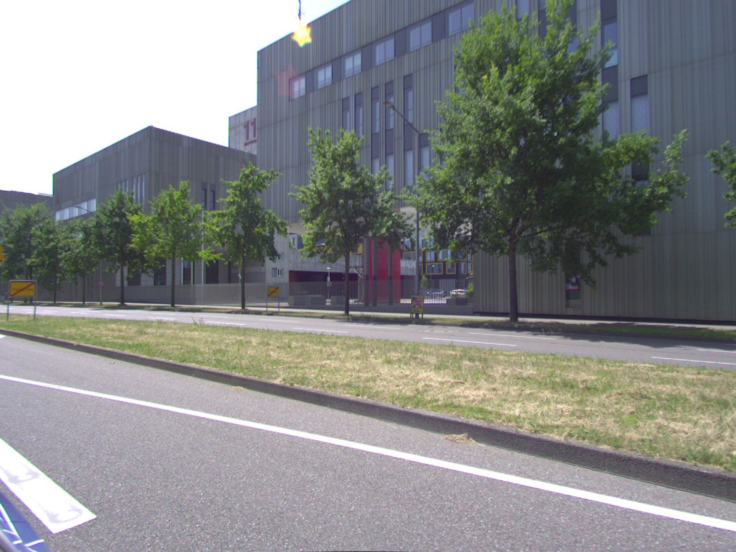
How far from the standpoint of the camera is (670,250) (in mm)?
22082

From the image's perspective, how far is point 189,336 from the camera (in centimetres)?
1224

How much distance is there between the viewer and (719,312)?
68.5 feet

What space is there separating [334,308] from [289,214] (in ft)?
31.5

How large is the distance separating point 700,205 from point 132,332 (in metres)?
24.1

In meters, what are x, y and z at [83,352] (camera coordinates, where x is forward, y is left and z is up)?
(10.31, 6.45, -1.69)

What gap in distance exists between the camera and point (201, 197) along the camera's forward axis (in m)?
62.4

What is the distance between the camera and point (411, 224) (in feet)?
84.6

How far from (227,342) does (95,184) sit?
6975cm

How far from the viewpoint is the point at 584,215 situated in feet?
54.2

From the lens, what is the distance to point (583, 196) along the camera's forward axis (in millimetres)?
16191

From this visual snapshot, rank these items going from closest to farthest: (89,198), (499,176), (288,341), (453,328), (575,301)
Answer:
1. (288,341)
2. (499,176)
3. (453,328)
4. (575,301)
5. (89,198)

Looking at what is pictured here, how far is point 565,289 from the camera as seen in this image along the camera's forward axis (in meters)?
25.1

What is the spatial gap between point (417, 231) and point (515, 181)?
9717 millimetres

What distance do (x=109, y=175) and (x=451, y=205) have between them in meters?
60.0

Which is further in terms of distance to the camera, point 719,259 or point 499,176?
point 719,259

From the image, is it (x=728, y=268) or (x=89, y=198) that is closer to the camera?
(x=728, y=268)

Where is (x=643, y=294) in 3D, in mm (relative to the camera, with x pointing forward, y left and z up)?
(22722, -13508, -894)

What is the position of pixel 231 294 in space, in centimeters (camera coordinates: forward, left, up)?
(4484, 1342, -172)

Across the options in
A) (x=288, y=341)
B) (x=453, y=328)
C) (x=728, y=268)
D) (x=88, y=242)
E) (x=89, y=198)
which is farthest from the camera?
(x=89, y=198)

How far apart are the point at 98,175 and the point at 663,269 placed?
71.3m

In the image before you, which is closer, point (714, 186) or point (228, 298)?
point (714, 186)

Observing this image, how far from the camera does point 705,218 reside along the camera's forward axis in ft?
69.8
